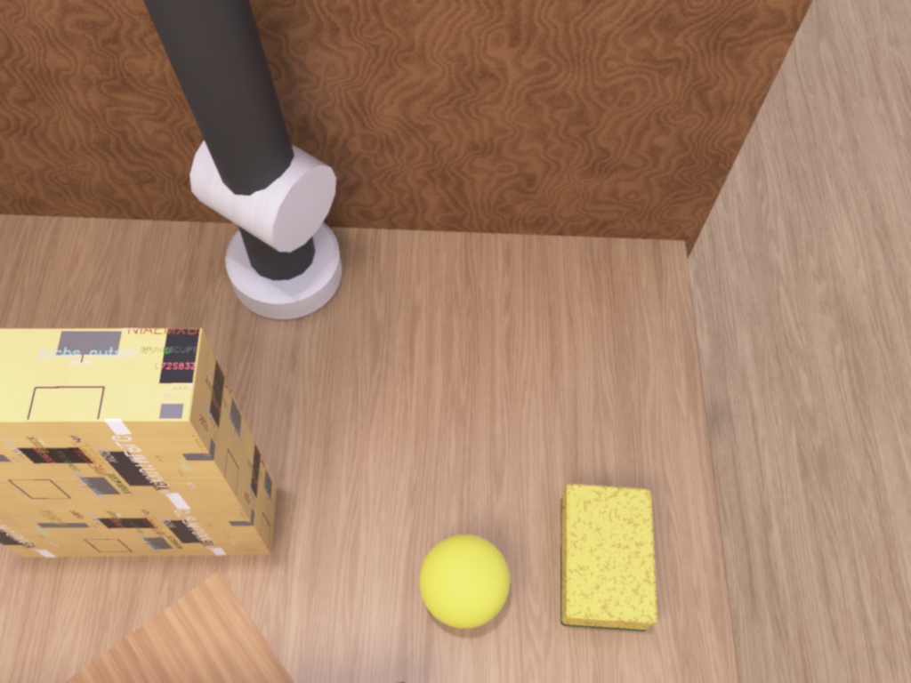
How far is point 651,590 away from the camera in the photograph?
2.086 ft

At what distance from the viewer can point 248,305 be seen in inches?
30.14

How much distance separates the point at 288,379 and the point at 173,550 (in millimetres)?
169

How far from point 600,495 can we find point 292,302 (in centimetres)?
30.5

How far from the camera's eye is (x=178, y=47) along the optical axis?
510 mm

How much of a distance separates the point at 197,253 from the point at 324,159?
162 millimetres

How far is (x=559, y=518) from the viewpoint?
2.283ft

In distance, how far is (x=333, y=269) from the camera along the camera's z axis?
0.762 meters

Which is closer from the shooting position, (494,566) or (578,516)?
(494,566)

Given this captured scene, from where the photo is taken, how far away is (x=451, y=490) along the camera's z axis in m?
0.704

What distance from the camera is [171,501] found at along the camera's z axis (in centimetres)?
55.3

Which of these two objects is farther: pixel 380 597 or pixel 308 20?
pixel 380 597

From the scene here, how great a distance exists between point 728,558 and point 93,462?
122.3cm

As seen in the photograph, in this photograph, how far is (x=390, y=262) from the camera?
806mm

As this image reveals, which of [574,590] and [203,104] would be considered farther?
[574,590]

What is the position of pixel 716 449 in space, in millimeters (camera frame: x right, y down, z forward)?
(471, 195, 1563)

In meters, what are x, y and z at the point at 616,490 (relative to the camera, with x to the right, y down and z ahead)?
(0.124, 0.116, 0.671)
